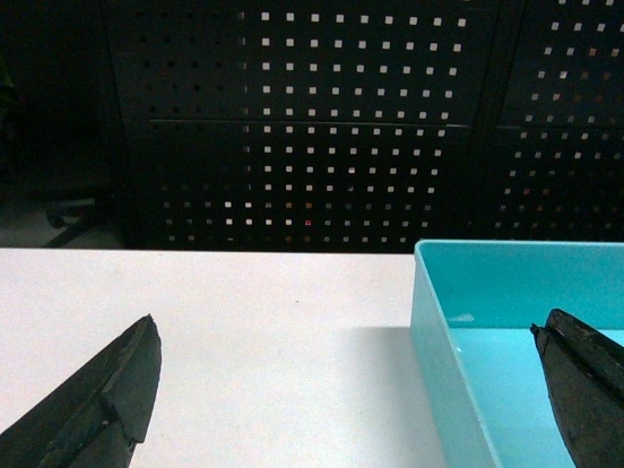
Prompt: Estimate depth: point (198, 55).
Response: 696 millimeters

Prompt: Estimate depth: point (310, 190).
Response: 824 millimeters

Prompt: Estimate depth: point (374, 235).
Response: 880 millimeters

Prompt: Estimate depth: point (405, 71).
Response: 723 millimeters

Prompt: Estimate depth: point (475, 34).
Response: 698 millimeters

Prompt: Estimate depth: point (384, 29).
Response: 688 millimeters

